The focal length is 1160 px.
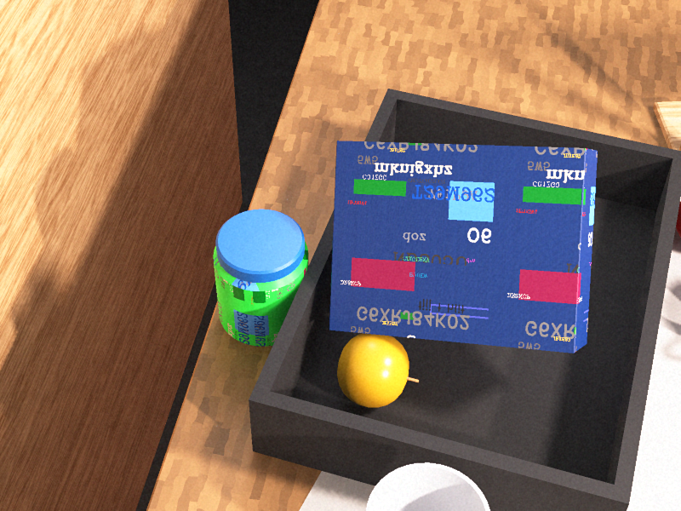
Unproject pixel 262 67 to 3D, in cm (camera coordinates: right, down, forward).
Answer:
(-17.4, -41.9, 258.0)

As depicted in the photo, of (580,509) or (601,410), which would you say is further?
(601,410)

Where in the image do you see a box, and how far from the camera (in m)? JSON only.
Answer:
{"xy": [464, 243], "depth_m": 0.932}

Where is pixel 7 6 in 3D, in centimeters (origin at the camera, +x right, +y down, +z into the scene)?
(-31.6, -23.6, 109.5)

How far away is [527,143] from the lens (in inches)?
45.17

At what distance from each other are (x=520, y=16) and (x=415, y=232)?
52.9 cm

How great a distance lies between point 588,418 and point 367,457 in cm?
20.5

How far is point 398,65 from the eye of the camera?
4.310ft

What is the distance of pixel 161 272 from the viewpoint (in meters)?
1.778

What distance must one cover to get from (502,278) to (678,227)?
279mm

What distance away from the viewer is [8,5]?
109.7 centimetres

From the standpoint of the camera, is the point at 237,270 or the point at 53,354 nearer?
the point at 237,270

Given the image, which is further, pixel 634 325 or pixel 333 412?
pixel 634 325

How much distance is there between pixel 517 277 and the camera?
0.917m

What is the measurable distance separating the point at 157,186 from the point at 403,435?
887 millimetres

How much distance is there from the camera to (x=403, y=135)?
46.89 inches

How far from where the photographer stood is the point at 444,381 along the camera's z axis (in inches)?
39.98

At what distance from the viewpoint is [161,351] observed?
6.064ft
